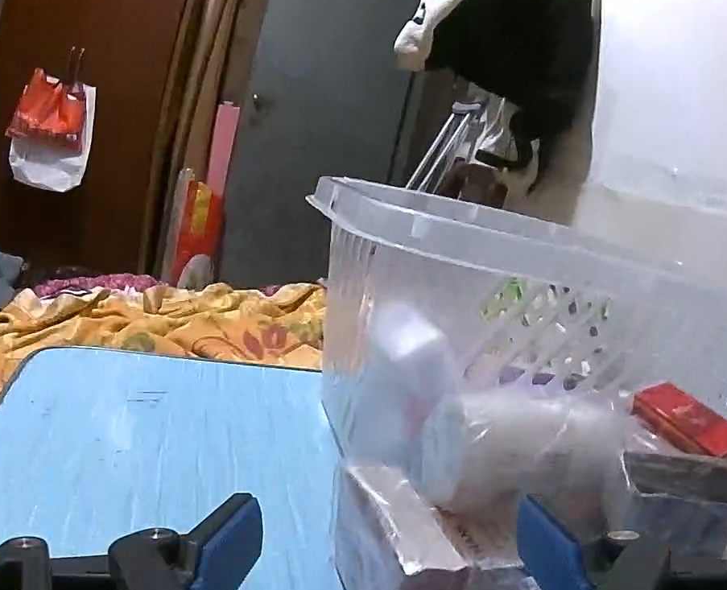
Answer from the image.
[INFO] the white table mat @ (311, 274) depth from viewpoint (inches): Not visible.
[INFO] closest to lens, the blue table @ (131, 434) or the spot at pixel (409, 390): spot at pixel (409, 390)
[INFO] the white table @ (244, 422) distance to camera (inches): Not in this picture.
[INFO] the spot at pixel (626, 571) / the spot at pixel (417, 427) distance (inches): 5.7
